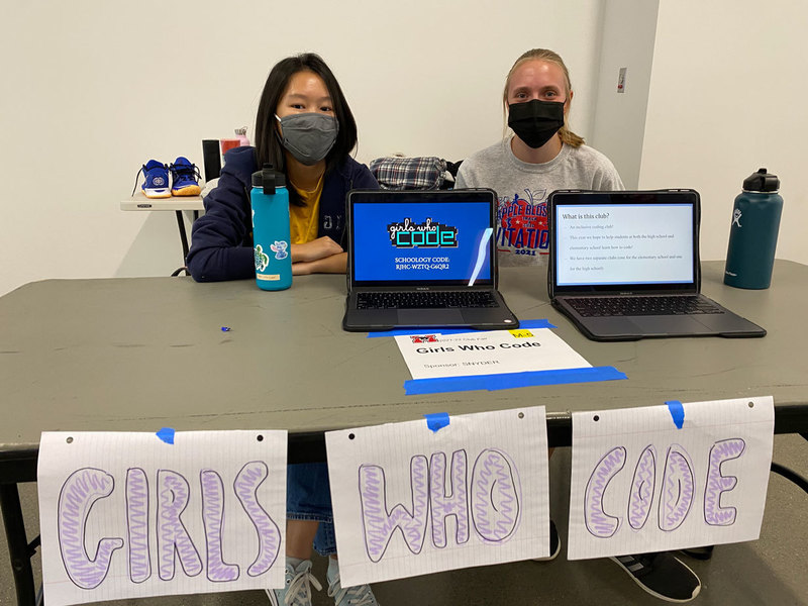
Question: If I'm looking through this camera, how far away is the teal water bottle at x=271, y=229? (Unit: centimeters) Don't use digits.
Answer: One hundred thirty-seven centimetres.

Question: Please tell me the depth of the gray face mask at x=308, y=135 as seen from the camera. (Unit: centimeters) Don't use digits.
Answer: One hundred fifty-seven centimetres.

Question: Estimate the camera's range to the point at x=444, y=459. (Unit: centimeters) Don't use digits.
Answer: Ninety-seven centimetres.

